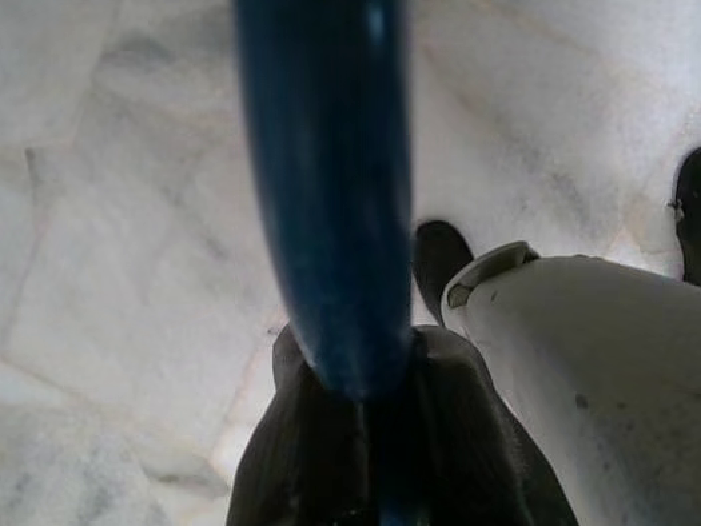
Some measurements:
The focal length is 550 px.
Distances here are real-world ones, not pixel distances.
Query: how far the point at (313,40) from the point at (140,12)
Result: 676 mm
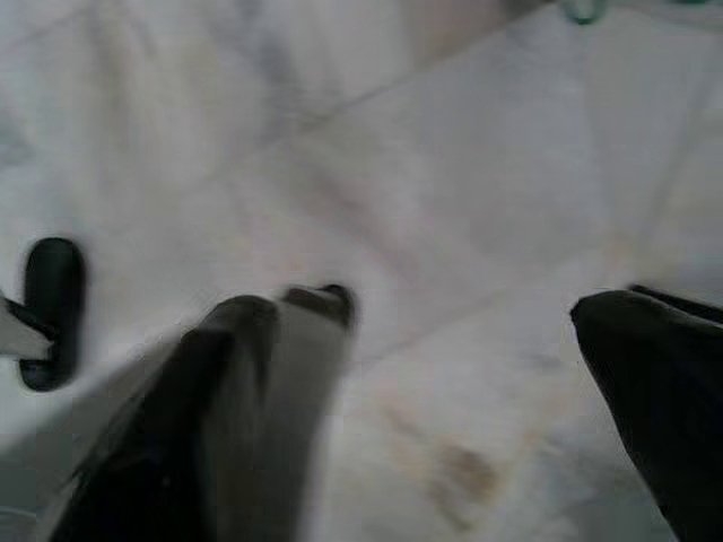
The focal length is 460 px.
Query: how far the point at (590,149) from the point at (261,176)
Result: 478 mm
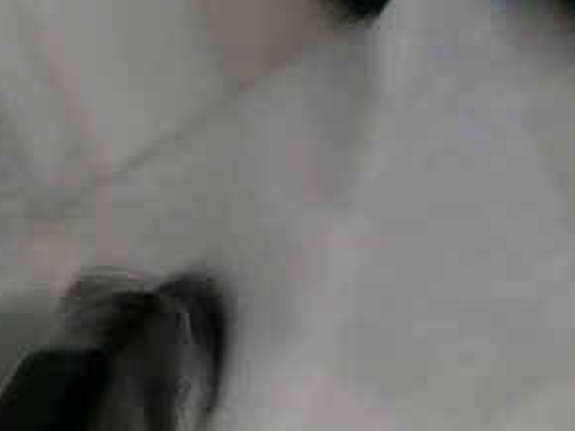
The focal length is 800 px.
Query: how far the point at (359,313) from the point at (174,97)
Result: 223 mm
